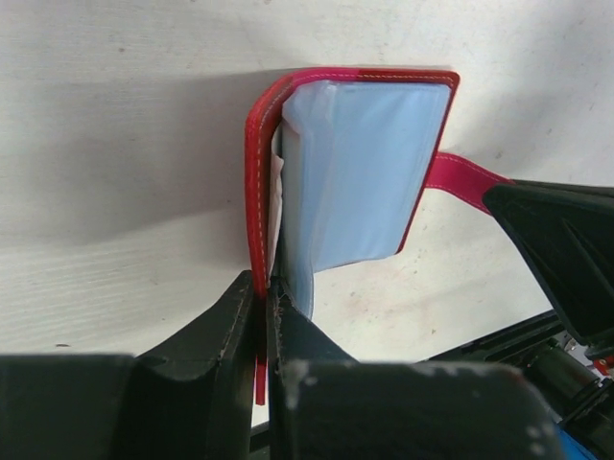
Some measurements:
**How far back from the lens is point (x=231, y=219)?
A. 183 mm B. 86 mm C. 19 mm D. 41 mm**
A

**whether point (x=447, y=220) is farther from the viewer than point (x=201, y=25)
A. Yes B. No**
A

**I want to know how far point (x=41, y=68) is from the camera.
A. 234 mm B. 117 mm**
B

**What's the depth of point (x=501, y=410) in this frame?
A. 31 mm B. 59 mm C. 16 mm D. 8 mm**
A

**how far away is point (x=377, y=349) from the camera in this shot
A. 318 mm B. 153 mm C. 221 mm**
A

